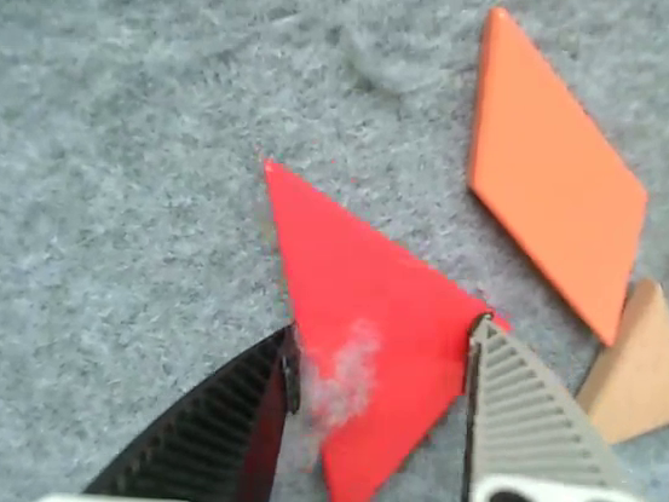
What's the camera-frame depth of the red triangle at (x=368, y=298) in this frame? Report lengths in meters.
0.121
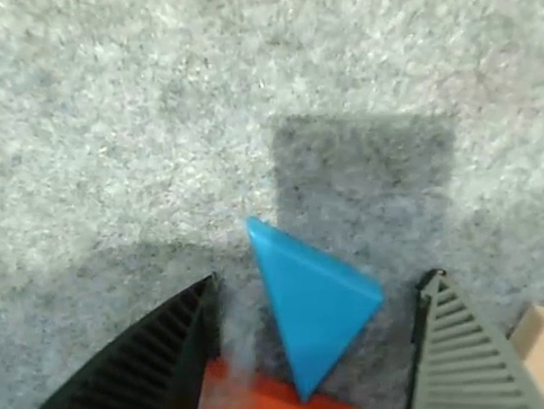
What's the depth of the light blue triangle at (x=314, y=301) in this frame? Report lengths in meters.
0.109
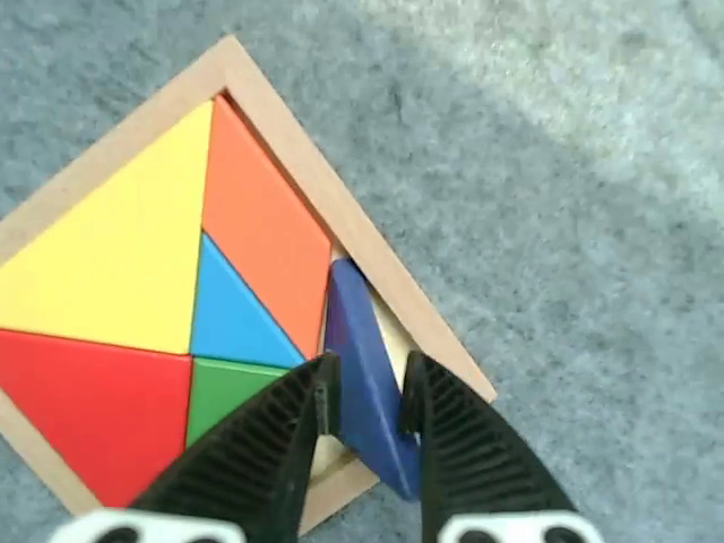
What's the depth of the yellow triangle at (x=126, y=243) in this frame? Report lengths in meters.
0.134
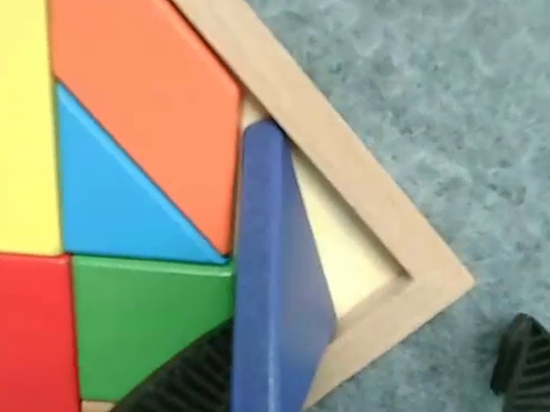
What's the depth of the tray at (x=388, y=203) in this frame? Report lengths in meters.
0.102
